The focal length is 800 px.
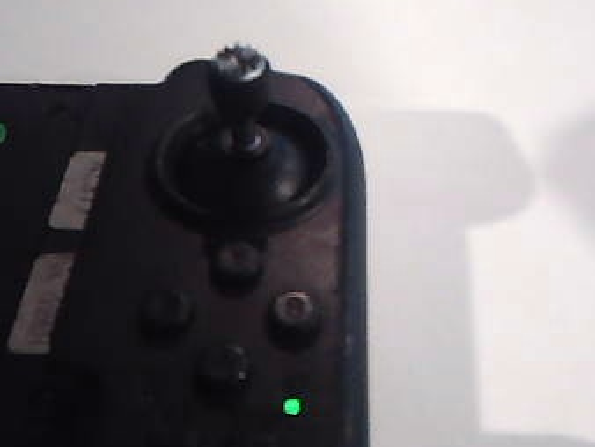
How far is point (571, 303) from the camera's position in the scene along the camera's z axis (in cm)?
16.0

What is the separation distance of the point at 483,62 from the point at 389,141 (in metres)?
0.037

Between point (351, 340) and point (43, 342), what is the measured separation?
4.7cm

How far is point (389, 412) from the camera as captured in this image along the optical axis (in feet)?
0.480

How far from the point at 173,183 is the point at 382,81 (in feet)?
0.302

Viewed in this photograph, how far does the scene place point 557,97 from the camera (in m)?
0.196

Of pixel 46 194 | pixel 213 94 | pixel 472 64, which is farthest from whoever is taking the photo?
pixel 472 64

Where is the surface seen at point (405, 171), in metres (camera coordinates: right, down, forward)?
(0.025, -0.012, 0.182)

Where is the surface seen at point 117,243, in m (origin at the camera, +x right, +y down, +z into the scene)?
(-0.027, 0.003, 0.118)

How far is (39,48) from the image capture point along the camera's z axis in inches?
8.25

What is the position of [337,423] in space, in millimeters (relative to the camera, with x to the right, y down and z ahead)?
(5, 24, 97)

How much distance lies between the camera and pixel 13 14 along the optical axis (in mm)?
218

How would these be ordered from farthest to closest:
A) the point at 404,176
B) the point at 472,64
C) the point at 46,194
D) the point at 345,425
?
the point at 472,64
the point at 404,176
the point at 46,194
the point at 345,425

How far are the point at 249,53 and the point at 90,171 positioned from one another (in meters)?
0.044

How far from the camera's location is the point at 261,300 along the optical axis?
0.109 m

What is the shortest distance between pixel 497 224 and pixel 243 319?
3.27 inches

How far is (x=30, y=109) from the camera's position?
0.156 m

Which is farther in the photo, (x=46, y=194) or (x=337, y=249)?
(x=46, y=194)

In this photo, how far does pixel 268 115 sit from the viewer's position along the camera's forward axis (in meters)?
0.133

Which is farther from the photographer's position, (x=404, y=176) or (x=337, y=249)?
(x=404, y=176)

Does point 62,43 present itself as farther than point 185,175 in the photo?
Yes

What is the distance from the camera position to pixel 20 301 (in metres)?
0.124

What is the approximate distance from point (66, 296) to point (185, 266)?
0.018 m
